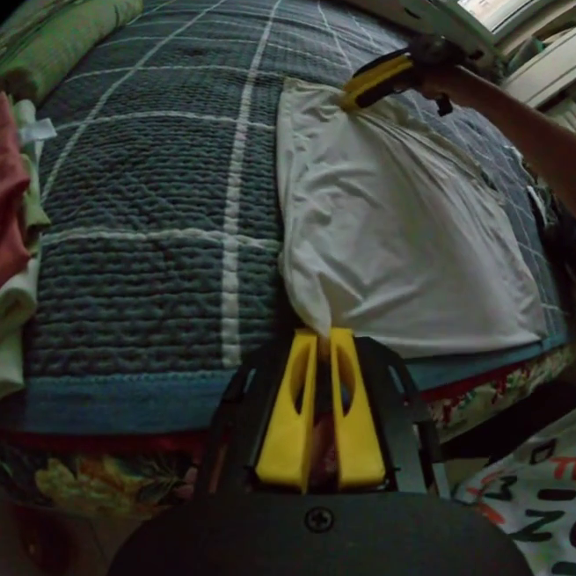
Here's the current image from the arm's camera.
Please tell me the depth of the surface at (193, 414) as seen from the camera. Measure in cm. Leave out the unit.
15.5
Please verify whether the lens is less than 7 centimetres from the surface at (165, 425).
no
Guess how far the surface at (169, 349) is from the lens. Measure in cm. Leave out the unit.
17.0
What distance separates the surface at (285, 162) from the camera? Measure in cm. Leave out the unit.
27.3
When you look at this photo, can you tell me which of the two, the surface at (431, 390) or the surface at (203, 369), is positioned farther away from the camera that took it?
surface at (431, 390)
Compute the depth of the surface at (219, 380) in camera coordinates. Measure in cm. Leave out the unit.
17.0
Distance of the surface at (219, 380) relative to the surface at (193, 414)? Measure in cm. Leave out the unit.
3.2
